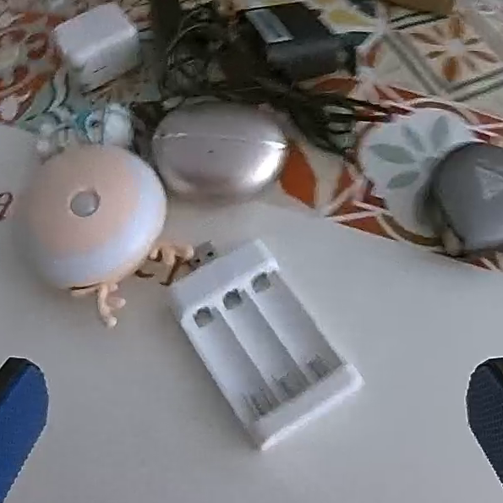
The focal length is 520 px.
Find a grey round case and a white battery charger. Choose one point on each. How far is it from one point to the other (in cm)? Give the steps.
Grey round case: pixel (483, 196), depth ≈ 21.2 cm
White battery charger: pixel (267, 352), depth ≈ 20.7 cm
Offset across the image ≈ 11.4 cm
Depth offset = 21.2 - 20.7 = 0.5 cm
Straight-line distance = √(offset across the image² + depth offset²) = √(11.4² + 0.5²) = 11.4 cm
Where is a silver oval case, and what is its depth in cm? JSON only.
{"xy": [221, 162], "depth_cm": 22.6}
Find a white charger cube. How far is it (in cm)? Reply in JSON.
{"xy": [98, 46], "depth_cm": 27.0}
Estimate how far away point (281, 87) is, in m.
0.25
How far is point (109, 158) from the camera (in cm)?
22.4
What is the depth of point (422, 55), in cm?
29.8
